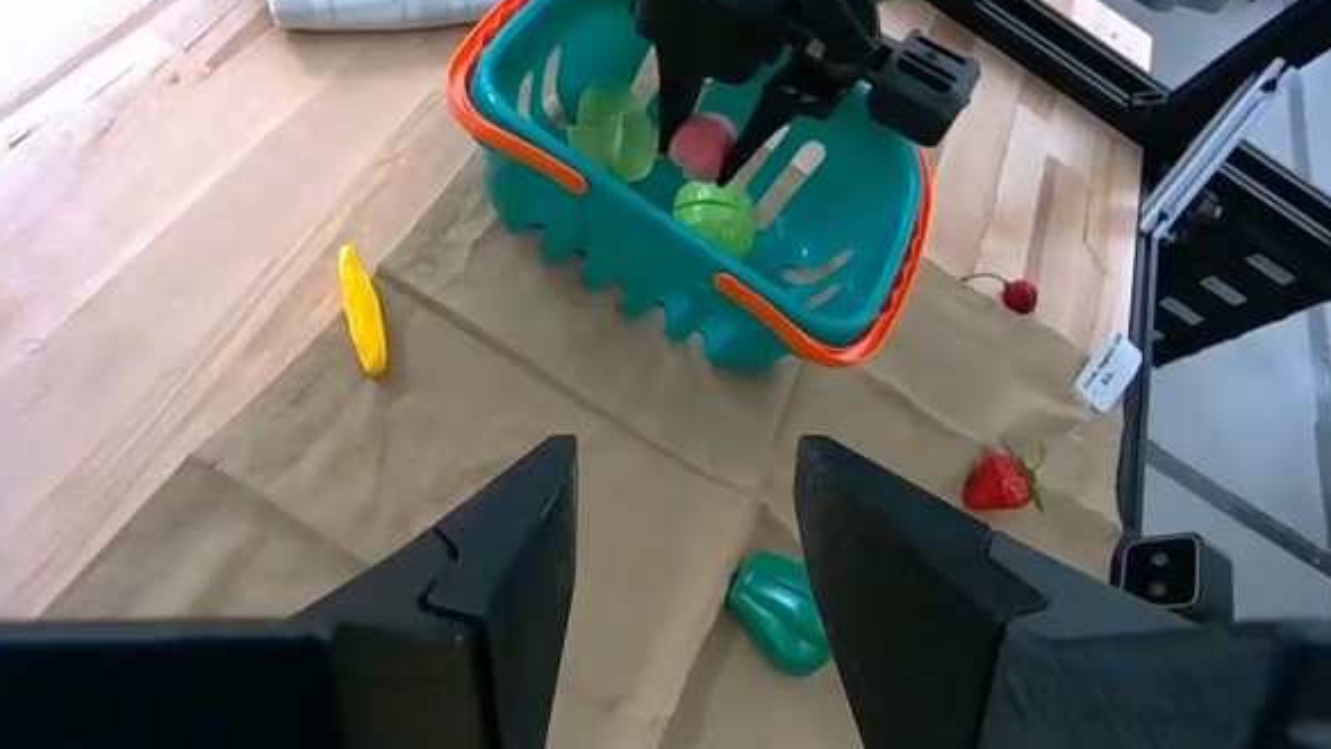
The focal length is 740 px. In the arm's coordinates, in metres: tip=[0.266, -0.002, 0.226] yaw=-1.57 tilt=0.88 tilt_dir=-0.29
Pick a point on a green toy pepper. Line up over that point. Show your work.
Green toy pepper: at (772, 602)
Spot straight below the gripper: (475, 638)
Offset right in the image ≈ 0.129 m
Offset up in the image ≈ 0.018 m
Image right, in the arm's axes = (cos(yaw), sin(yaw)) = (cos(-1.57), sin(-1.57)) = (0.001, -1.000)
Image up, in the arm's axes = (-sin(yaw), cos(yaw)) = (1.000, 0.001)
Move = offset right × image right + offset up × image up = 0.129 × (0.001, -1.000) + 0.018 × (1.000, 0.001) = (0.018, -0.129) m
Target = tip + move = (0.266, -0.002) + (0.018, -0.129) = (0.284, -0.131) m
Length of the move = √(0.018² + (-0.129)²) = 0.130 m
Lined up before the move (within 0.02 m)? 0.130 ≥ 0.02, so no
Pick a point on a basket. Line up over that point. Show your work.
Basket: at (788, 319)
Spot straight below the gripper: (475, 638)
Offset right in the image ≈ 0.107 m
Offset up in the image ≈ 0.122 m
Image right, in the arm's axes = (cos(yaw), sin(yaw)) = (cos(-1.57), sin(-1.57)) = (0.001, -1.000)
Image up, in the arm's axes = (-sin(yaw), cos(yaw)) = (1.000, 0.001)
Move = offset right × image right + offset up × image up = 0.107 × (0.001, -1.000) + 0.122 × (1.000, 0.001) = (0.122, -0.107) m
Target = tip + move = (0.266, -0.002) + (0.122, -0.107) = (0.388, -0.109) m
Length of the move = √(0.122² + (-0.107)²) = 0.162 m
Lined up before the move (within 0.02 m)? 0.162 ≥ 0.02, so no
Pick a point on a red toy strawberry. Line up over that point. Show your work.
Red toy strawberry: at (999, 488)
Spot straight below the gripper: (475, 638)
Offset right in the image ≈ 0.281 m
Offset up in the image ≈ 0.087 m
Image right, in the arm's axes = (cos(yaw), sin(yaw)) = (cos(-1.57), sin(-1.57)) = (0.001, -1.000)
Image up, in the arm's axes = (-sin(yaw), cos(yaw)) = (1.000, 0.001)
Move = offset right × image right + offset up × image up = 0.281 × (0.001, -1.000) + 0.087 × (1.000, 0.001) = (0.087, -0.281) m
Target = tip + move = (0.266, -0.002) + (0.087, -0.281) = (0.353, -0.283) m
Length of the move = √(0.087² + (-0.281)²) = 0.294 m
Lined up before the move (within 0.02 m)? 0.294 ≥ 0.02, so no
